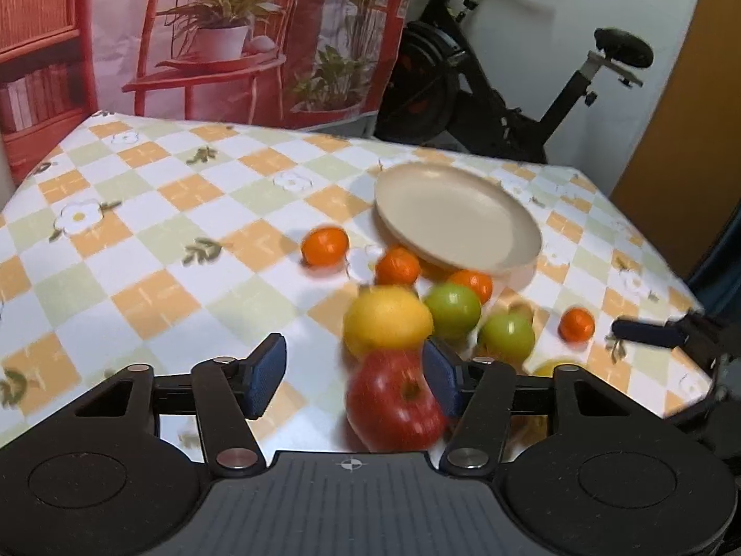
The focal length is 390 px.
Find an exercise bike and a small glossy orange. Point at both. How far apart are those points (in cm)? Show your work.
Exercise bike: pixel (426, 102), depth ~ 140.6 cm
Small glossy orange: pixel (326, 244), depth ~ 33.1 cm
Difference across the image ~ 63.4 cm
Depth difference = 140.6 - 33.1 = 107.5 cm
Straight-line distance = sqrt(difference across the image**2 + depth difference**2) = sqrt(63.4**2 + 107.5**2) = 124.8 cm
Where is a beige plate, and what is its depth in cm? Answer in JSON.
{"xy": [458, 218], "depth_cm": 44.0}
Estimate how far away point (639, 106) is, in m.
1.103
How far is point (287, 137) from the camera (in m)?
0.527
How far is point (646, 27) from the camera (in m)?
0.948
